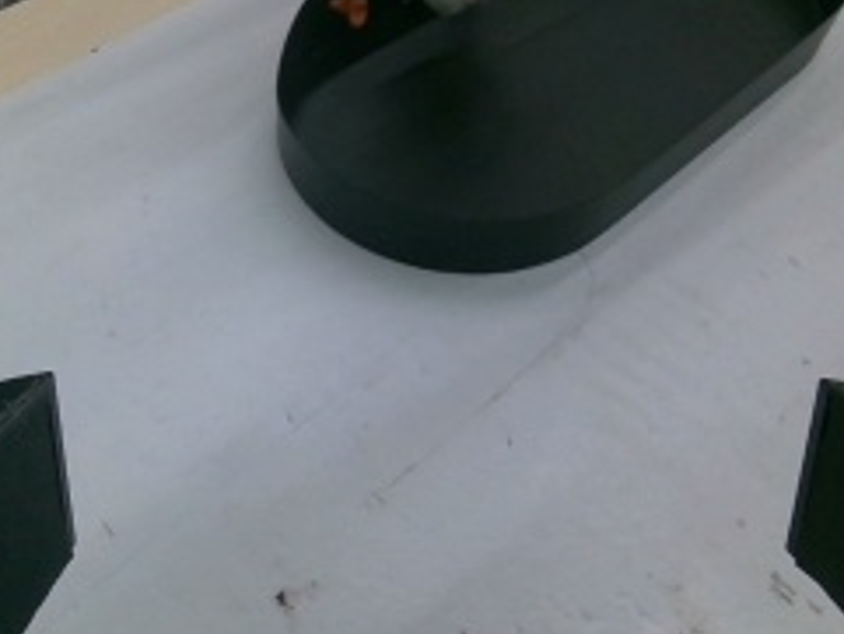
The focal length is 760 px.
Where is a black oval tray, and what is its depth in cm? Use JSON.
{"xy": [492, 127], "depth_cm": 31.7}
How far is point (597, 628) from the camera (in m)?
0.216
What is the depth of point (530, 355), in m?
0.263
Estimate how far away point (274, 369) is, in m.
0.258
